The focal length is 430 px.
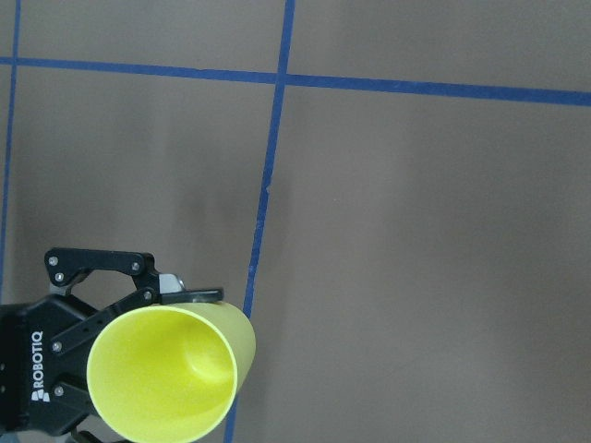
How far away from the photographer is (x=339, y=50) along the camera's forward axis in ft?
1.231

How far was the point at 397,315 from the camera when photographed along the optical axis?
36.3 centimetres

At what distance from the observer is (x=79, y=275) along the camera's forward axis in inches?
9.97

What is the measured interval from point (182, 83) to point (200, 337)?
29.3cm

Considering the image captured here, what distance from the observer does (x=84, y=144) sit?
52.0cm

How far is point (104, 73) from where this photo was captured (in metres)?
0.499

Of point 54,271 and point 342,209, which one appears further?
point 342,209

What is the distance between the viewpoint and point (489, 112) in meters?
0.325

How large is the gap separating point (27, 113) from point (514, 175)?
58.7 centimetres

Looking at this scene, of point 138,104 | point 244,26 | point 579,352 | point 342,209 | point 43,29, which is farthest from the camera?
point 43,29

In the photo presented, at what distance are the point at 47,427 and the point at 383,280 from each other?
0.260 meters

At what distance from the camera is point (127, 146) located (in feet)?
1.603

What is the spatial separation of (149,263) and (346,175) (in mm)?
195

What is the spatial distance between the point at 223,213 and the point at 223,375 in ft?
0.675

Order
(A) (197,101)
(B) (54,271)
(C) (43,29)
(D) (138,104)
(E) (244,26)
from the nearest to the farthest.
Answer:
(B) (54,271) < (E) (244,26) < (A) (197,101) < (D) (138,104) < (C) (43,29)

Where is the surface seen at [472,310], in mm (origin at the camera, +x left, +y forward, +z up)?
(-140, 337, -72)

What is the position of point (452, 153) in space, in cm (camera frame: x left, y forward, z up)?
(-12.4, 33.9, 5.3)

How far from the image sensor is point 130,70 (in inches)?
18.93

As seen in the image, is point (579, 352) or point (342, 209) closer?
point (579, 352)

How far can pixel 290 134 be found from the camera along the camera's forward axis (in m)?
0.399

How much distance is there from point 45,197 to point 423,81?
0.487 m

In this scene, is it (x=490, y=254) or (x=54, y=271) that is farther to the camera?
(x=490, y=254)

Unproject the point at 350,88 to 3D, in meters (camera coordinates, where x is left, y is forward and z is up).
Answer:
(-0.048, 0.371, 0.115)
